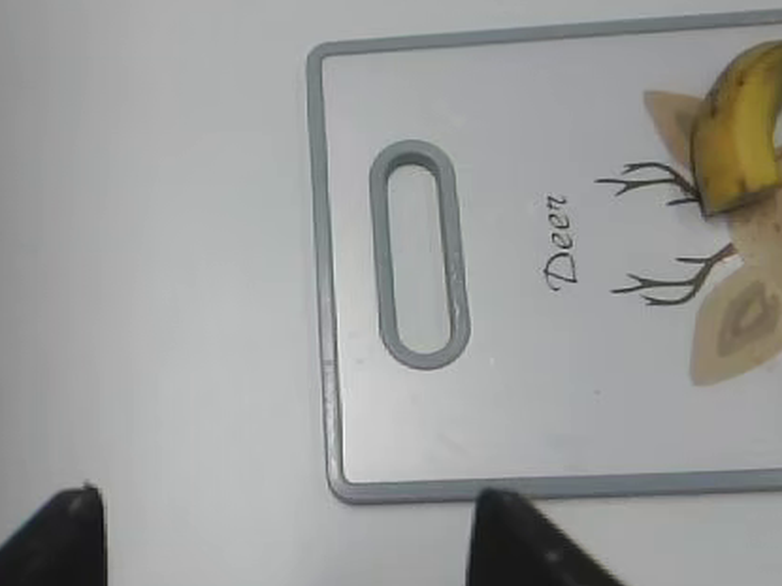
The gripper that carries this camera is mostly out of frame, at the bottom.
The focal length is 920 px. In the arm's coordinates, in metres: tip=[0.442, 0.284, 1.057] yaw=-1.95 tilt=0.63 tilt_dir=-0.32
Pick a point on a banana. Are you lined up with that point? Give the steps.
Banana: pixel (737, 172)
Spot straight below the gripper: (297, 566)
Offset right in the image ≈ 0.188 m
Offset up in the image ≈ 0.165 m
Image right, in the arm's axes = (cos(yaw), sin(yaw)) = (cos(-1.95), sin(-1.95)) = (-0.370, -0.929)
Image up, in the arm's axes = (-sin(yaw), cos(yaw)) = (0.929, -0.370)
Move = offset right × image right + offset up × image up = 0.188 × (-0.370, -0.929) + 0.165 × (0.929, -0.370) = (0.084, -0.236) m
New position = tip + move = (0.442, 0.284) + (0.084, -0.236) = (0.526, 0.048) m
Distance to move = √(0.084² + (-0.236)²) = 0.251 m
Lined up (within 0.02 m)? 0.251 ≥ 0.02, so no
